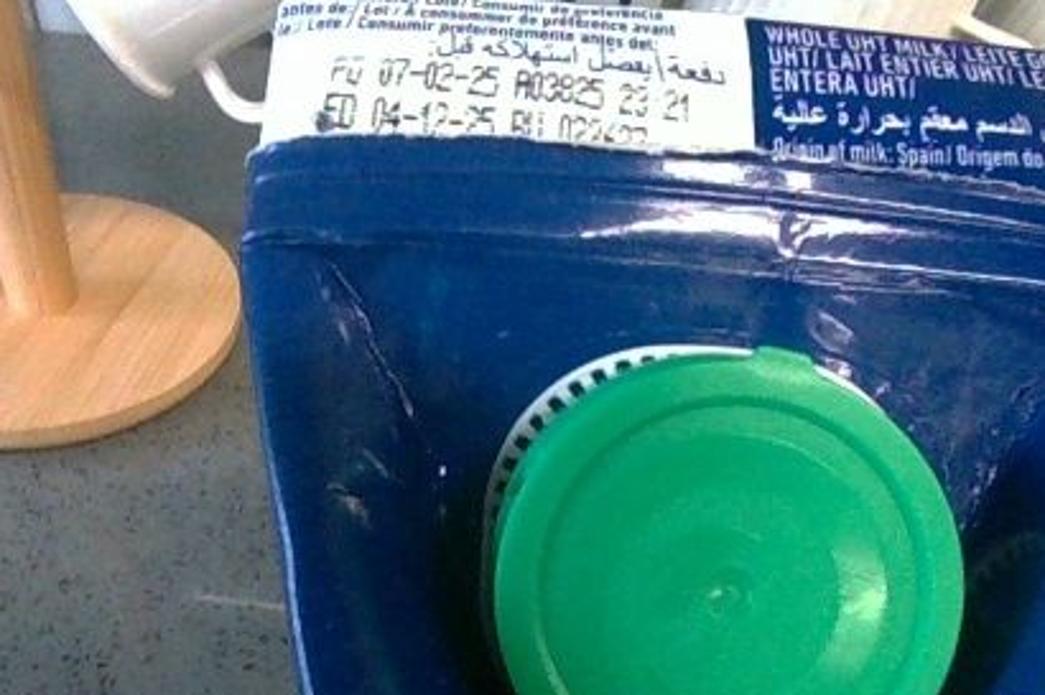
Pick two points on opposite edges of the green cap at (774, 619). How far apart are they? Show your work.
Physical span ≈ 3.0 cm
Endpoints: (499, 642), (959, 605)
Span in pixels = √((959 − 499)² + (642 − 605)²) = 461 px
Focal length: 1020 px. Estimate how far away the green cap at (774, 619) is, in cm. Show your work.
Depth = focal length × physical span ÷ span in pixels = 1020 × 3.0 ÷ 461 = 6.6 cm
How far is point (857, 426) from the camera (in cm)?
6.6
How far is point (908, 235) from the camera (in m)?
0.076
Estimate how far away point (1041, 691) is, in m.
0.069
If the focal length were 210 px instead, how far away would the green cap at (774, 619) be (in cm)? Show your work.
Depth = focal length × physical span ÷ span in pixels = 210 × 3.0 ÷ 461 = 1.4 cm
